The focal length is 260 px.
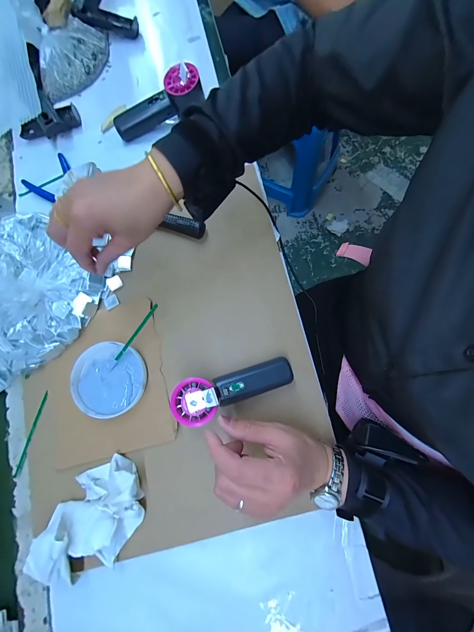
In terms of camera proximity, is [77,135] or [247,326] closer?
[247,326]

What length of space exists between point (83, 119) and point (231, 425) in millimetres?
563

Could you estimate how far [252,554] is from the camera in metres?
0.328

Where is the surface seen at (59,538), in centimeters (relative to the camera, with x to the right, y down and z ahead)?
(-20.2, 25.3, 29.5)

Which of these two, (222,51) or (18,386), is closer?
(18,386)

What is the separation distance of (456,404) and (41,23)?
0.842 m

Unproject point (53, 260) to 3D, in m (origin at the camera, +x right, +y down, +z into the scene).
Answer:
(-0.267, -0.081, 0.377)

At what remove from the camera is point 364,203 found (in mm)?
1183

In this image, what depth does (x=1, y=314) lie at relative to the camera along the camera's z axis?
0.360 meters

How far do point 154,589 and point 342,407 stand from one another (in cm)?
34.9

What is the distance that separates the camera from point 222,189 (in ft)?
1.031

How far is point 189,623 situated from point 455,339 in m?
0.441

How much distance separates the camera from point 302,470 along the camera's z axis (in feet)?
0.806

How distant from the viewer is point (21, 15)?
0.449 m

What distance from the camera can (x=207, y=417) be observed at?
0.312 meters

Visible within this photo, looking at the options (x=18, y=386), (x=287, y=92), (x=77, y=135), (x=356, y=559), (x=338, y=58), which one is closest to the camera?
(x=338, y=58)

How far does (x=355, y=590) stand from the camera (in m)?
0.316

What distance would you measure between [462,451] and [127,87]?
2.286ft

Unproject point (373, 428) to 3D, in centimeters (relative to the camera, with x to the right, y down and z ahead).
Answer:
(15.9, 13.1, 30.2)

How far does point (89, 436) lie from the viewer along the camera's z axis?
1.186ft

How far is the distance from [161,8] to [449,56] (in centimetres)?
64.6

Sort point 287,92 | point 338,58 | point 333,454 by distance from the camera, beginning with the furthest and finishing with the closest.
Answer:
point 333,454 > point 287,92 > point 338,58

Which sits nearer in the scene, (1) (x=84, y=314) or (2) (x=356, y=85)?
(2) (x=356, y=85)
